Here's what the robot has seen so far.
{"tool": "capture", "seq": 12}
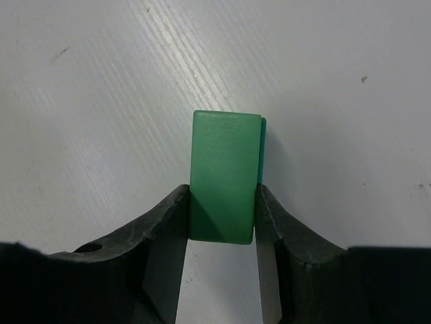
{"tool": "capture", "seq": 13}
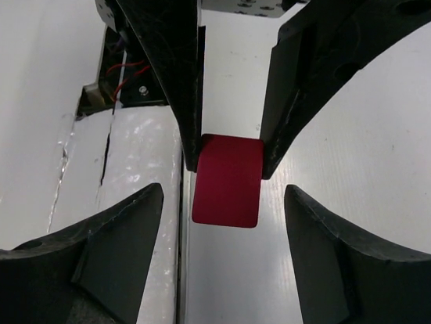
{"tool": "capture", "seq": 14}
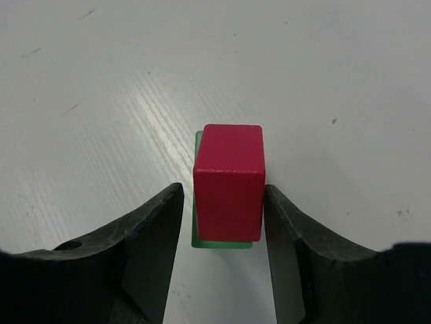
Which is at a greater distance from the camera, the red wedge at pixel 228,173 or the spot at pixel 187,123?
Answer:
The more distant is the spot at pixel 187,123.
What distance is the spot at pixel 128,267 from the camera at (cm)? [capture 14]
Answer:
Depth: 7.9 cm.
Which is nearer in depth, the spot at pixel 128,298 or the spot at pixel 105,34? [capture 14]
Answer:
The spot at pixel 128,298 is the nearer one.
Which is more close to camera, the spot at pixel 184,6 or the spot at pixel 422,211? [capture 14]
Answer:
Pretty sure it's the spot at pixel 422,211.
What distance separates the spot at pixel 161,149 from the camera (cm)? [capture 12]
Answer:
The depth is 21.6 cm.
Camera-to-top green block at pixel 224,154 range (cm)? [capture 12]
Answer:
Around 13.5 cm.
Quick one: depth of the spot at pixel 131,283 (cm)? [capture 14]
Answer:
The camera is 8.1 cm from the spot at pixel 131,283.
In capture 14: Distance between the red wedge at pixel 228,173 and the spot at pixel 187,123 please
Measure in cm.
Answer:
My estimate is 11.9 cm.
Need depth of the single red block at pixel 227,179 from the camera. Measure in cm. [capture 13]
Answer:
Looks like 13.9 cm.
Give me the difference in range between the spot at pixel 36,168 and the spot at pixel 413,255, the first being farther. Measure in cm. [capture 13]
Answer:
Around 33.0 cm, I think.
